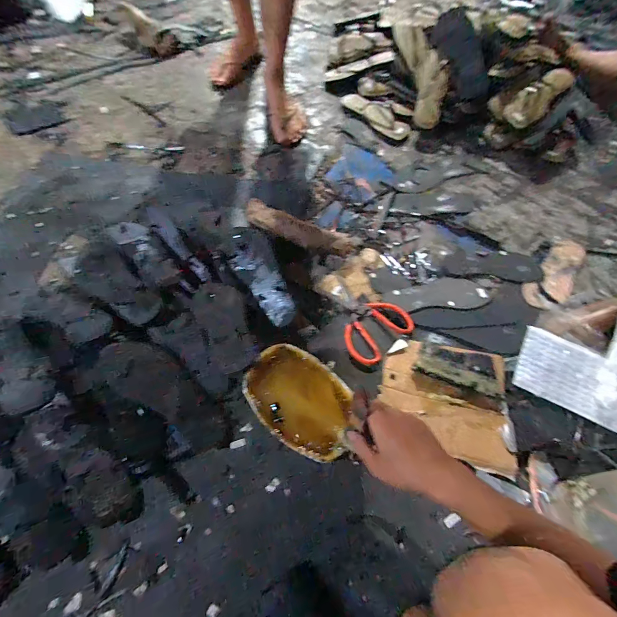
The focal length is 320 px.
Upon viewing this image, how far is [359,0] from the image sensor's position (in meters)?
1.341

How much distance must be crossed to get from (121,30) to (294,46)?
59.7cm

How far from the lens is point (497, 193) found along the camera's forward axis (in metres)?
0.853

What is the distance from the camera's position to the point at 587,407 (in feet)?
1.893

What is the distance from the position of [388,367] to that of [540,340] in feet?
0.977

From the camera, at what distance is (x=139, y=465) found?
52.1 centimetres

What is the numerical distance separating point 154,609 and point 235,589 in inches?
4.46

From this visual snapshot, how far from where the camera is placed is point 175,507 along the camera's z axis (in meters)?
0.506

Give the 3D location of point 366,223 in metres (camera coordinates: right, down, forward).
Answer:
(0.145, -0.213, 0.799)

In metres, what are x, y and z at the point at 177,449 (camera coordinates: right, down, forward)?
(-0.220, 0.237, 0.539)

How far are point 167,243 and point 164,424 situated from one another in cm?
36.4

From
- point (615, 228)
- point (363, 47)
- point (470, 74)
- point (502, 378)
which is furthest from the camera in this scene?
point (363, 47)

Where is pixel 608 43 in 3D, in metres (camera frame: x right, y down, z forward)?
(1.387, -1.223, 1.481)

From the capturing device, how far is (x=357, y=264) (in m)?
0.722

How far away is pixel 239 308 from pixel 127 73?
962mm

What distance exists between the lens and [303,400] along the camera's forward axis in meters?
0.519

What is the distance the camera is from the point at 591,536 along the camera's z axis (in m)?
0.403

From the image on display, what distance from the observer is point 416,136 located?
0.921 metres

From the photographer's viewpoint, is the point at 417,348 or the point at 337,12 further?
the point at 337,12

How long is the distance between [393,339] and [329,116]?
73.3 cm

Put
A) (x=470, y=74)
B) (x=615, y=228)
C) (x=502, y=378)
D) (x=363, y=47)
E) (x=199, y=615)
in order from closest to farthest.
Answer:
(x=199, y=615) < (x=502, y=378) < (x=615, y=228) < (x=470, y=74) < (x=363, y=47)

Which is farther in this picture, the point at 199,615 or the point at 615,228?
the point at 615,228

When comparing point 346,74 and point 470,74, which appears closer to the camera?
point 470,74
